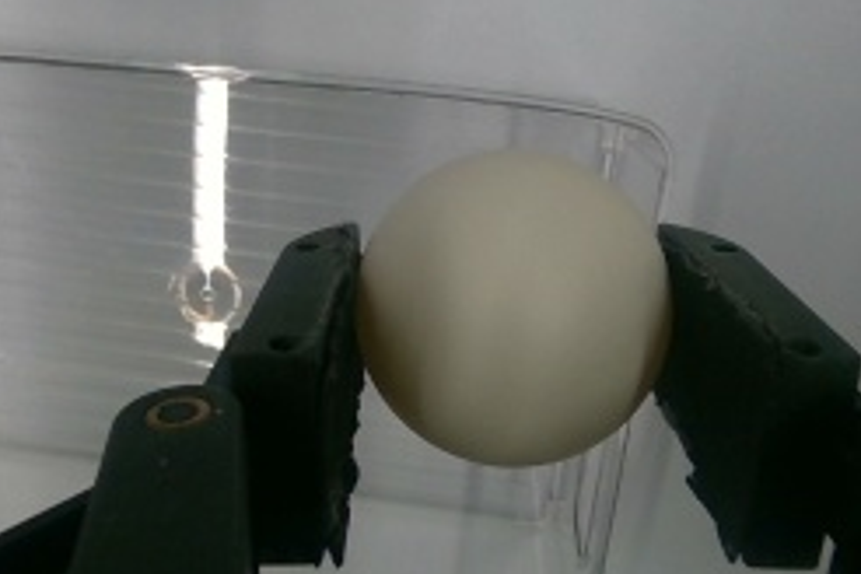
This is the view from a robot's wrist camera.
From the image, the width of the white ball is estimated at 3.5 cm.
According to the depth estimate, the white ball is 7.8 cm from the camera.
